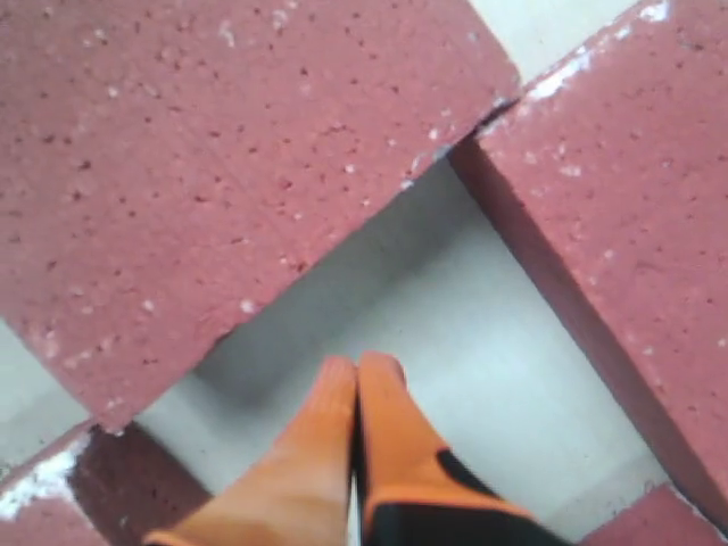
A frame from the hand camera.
fingertips to the laid brick near 99,488 along approach axis (metres) = 0.008
tool-frame up/down offset to the laid brick near 99,488 (metres) = 0.031 down
the laid brick near 99,488 lateral position vs fingertips (metres) = 0.064 left
